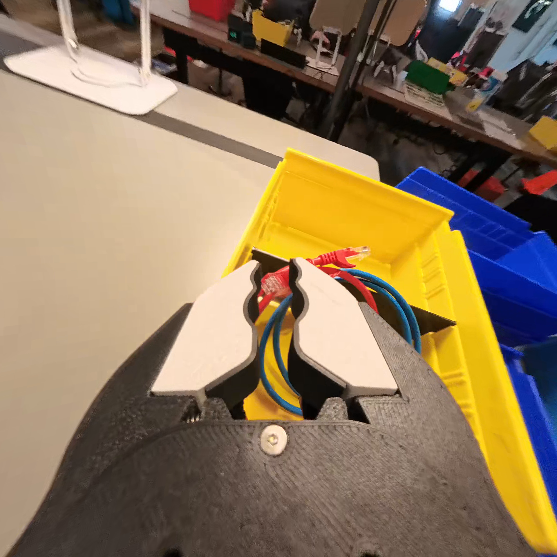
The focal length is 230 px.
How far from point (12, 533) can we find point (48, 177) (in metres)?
0.339

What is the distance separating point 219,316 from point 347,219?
0.895 feet

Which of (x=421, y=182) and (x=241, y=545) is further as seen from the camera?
(x=421, y=182)

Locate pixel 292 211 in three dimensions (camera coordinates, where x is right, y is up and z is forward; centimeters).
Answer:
(2.0, 9.3, 32.5)

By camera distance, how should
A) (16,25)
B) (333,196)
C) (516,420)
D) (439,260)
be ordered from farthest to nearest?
(16,25) → (333,196) → (439,260) → (516,420)

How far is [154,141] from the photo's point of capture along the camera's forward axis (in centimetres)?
37.8

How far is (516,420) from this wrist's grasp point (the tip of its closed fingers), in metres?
0.181

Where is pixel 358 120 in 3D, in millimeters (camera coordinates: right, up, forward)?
(1048, 2083, 3076)

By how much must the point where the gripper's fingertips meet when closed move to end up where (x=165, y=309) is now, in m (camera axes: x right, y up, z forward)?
(-0.114, -0.040, 0.094)

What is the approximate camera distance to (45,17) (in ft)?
7.876

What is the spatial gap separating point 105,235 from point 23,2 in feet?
14.305

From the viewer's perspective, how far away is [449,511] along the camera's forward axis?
0.041m

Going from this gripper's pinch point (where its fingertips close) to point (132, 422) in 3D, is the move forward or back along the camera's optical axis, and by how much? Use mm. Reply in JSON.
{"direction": "back", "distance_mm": 88}

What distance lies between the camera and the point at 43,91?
0.375 metres

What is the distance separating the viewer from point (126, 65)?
1.570 feet

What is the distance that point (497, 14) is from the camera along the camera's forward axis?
2824 millimetres

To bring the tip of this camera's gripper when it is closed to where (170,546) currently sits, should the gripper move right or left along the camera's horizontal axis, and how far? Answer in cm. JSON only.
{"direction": "left", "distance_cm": 1.6}

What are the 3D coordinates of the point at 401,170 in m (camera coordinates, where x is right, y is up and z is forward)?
(1.356, 1.193, 2.579)

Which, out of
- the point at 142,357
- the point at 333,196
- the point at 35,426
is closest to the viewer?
the point at 142,357

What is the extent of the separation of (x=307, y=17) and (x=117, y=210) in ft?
6.746

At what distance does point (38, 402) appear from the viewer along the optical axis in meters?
0.177

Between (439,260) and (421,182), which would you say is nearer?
(439,260)

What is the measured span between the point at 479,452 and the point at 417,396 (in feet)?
0.048

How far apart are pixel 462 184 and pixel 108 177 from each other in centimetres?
273.3

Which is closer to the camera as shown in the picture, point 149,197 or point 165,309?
point 165,309

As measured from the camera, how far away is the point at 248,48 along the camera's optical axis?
50.37 inches

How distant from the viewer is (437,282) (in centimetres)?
25.5
